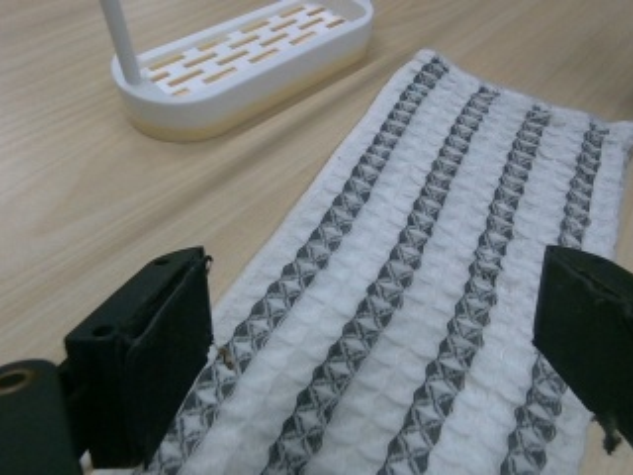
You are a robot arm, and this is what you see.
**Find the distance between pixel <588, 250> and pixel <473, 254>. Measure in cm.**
5.9 centimetres

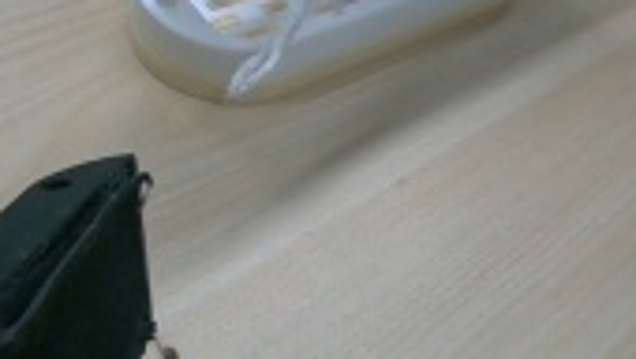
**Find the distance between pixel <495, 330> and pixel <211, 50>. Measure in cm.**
11.6 centimetres

